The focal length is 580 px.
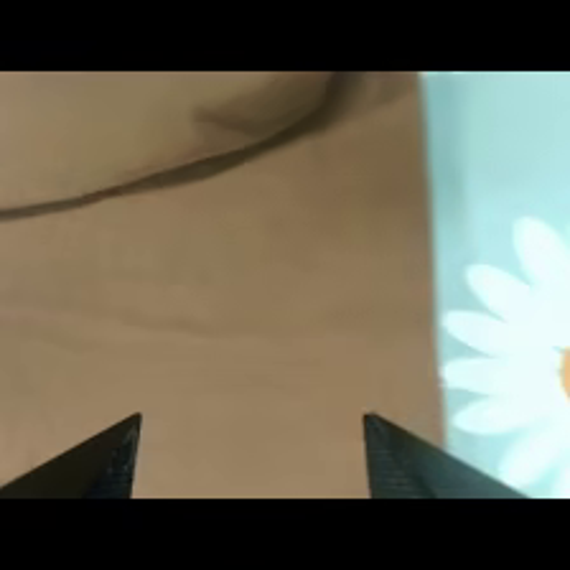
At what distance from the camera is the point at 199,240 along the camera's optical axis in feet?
0.90

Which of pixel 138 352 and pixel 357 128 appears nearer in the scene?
pixel 357 128

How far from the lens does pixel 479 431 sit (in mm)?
242

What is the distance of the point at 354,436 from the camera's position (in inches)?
10.72

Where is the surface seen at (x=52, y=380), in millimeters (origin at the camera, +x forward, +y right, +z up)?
(367, -123, -40)

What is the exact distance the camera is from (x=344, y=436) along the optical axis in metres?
0.28

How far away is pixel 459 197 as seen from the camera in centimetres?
21.2

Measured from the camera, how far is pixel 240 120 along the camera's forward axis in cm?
24.4

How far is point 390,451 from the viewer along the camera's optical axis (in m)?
0.17

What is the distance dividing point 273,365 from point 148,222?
0.09 metres

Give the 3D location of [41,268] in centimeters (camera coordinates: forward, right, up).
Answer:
(33.6, -11.8, 2.8)

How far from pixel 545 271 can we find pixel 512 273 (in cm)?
1.1

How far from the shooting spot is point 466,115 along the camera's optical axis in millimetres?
202

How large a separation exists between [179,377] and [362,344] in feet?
0.35

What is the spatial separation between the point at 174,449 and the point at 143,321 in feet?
0.26

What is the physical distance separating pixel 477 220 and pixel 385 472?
0.10 meters

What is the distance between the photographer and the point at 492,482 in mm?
141

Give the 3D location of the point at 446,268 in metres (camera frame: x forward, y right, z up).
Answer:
(0.223, 0.076, 0.018)

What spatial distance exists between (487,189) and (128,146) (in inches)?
6.39
